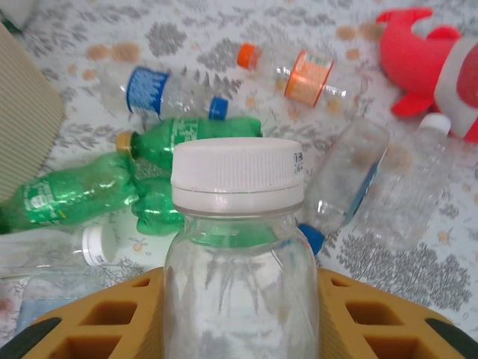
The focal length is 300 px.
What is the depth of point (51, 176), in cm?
29.2
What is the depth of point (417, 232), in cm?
28.1
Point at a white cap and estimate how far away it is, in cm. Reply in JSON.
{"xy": [237, 176], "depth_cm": 7.5}
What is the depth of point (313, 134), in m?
0.37
